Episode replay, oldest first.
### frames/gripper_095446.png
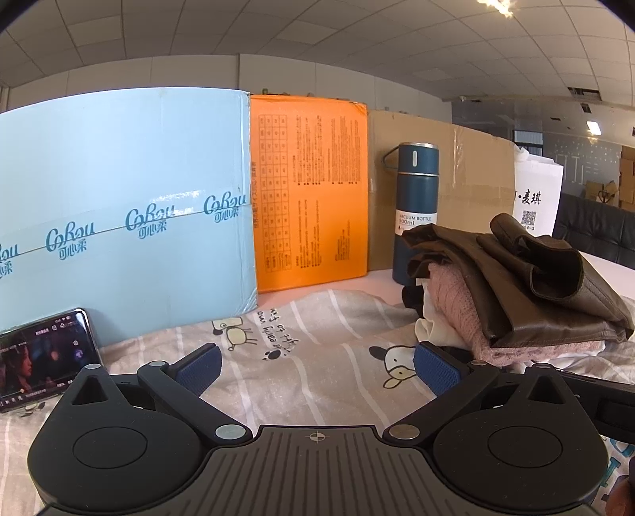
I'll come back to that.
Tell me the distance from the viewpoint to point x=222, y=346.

281mm

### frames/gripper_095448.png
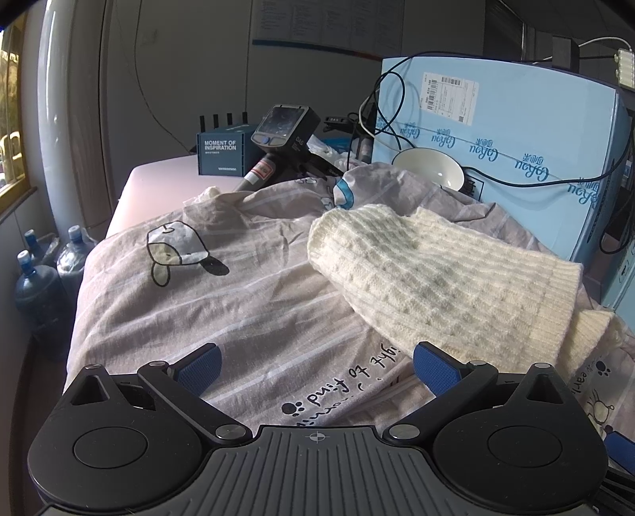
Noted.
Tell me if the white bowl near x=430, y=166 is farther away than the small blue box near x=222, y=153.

No

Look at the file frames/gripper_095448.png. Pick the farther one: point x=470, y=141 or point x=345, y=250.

Point x=470, y=141

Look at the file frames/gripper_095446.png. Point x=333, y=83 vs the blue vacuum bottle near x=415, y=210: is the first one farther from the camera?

Yes

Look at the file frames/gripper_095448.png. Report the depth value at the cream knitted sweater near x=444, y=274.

212mm

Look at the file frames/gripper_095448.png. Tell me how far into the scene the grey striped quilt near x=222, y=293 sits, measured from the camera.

233mm

